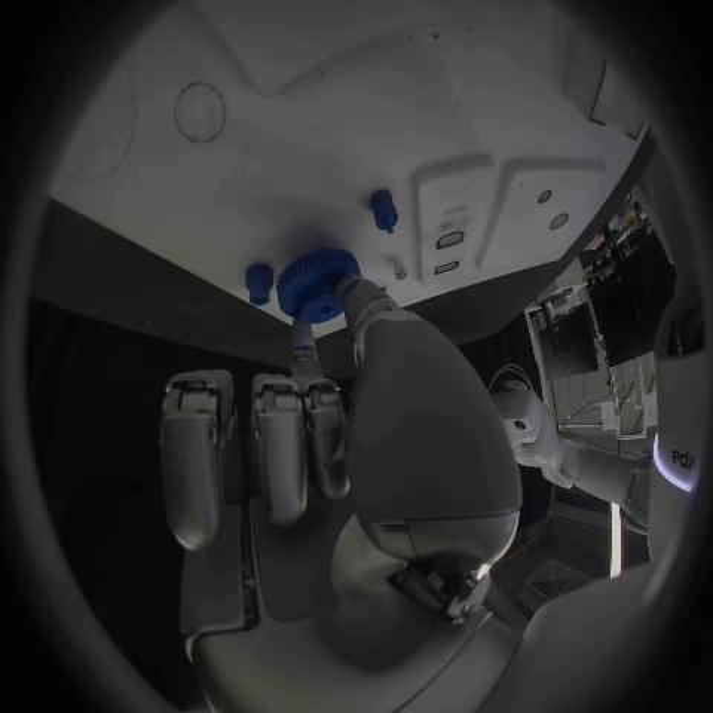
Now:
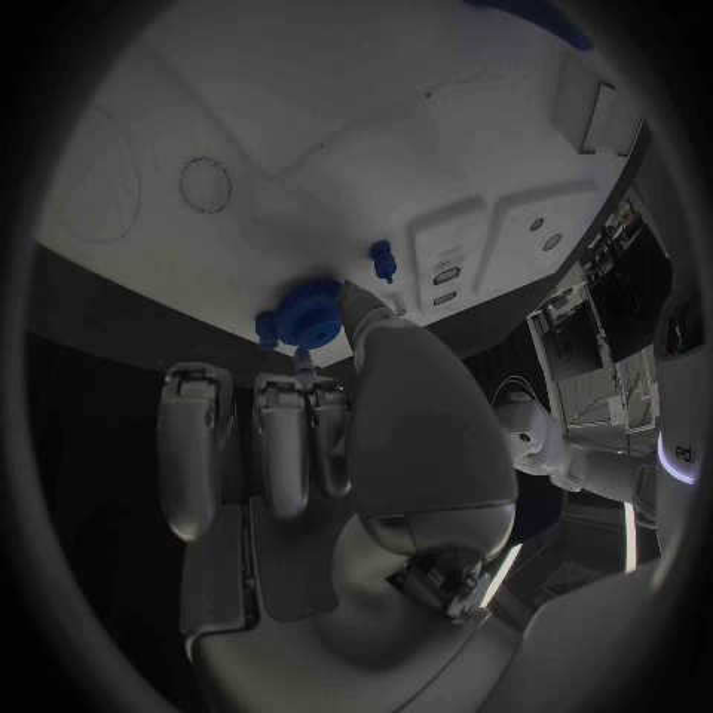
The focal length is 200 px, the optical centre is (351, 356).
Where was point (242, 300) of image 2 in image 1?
[233, 249]
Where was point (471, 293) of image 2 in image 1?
[474, 267]
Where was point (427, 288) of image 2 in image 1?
[428, 252]
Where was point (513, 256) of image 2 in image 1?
[519, 229]
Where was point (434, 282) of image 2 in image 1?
[437, 246]
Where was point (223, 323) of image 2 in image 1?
[213, 276]
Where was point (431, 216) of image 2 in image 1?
[436, 167]
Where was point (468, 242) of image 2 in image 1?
[474, 204]
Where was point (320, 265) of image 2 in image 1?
[316, 212]
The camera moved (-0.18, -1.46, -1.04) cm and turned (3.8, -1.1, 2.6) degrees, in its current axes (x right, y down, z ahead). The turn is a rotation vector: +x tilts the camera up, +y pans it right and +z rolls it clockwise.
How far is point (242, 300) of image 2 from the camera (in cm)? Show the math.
In image 1: (233, 249)
Lens distortion: too large to triangulate
Depth ≈ 13.0 cm
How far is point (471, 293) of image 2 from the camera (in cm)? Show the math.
In image 1: (474, 267)
Lens distortion: too large to triangulate
Depth ≈ 20.0 cm
